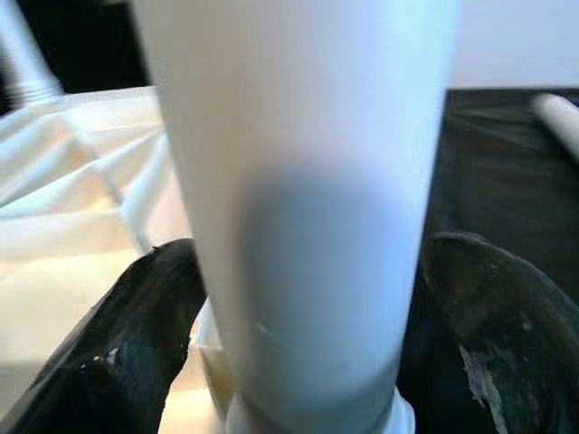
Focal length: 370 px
depth to the point at <72, 344> (centimeters) ... 6
the point at <157, 410> range from camera (centimeters) ... 7
the point at <72, 344> → the point at <157, 410> length (centimeters) ... 2
the point at <488, 334> camera range (centimeters) ... 7
depth reading for the point at <171, 363> (centimeters) ... 7
the point at <130, 348> depth estimate (centimeters) ... 6
the point at <439, 299> observed depth (centimeters) ... 8
